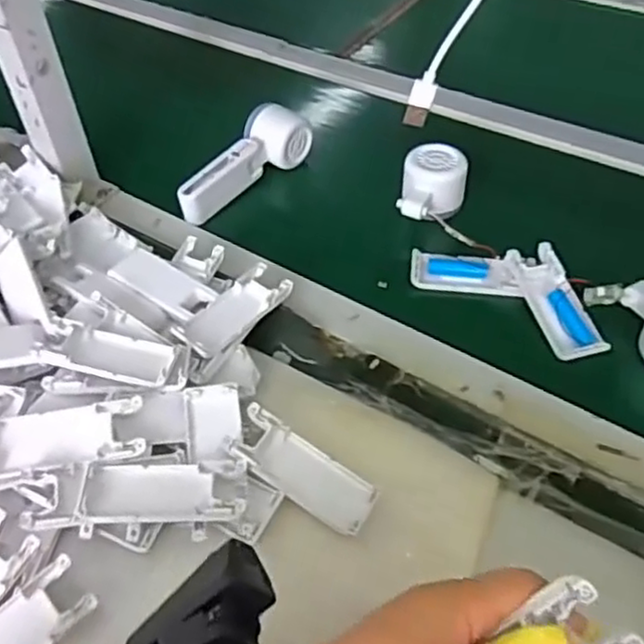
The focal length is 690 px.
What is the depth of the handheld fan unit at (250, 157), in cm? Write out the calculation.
Edge pixels: (299, 114), (192, 224)
Physical size ≈ 15.9 cm
Size in the image = √((299 − 192)² + (224 − 114)²) = 153 px
Depth = focal length × physical size ÷ size in the image = 690 × 15.9 ÷ 153 = 71.7 cm
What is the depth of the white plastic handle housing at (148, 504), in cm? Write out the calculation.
Edge pixels: (23, 515), (246, 505)
Physical size ≈ 14.4 cm
Size in the image = √((246 − 23)² + (515 − 505)²) = 223 px
Depth = focal length × physical size ÷ size in the image = 690 × 14.4 ÷ 223 = 44.6 cm
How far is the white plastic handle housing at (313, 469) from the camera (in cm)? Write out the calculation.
Edge pixels: (245, 415), (373, 507)
Physical size ≈ 10.5 cm
Size in the image = √((373 − 245)² + (507 − 415)²) = 158 px
Depth = focal length × physical size ÷ size in the image = 690 × 10.5 ÷ 158 = 45.9 cm
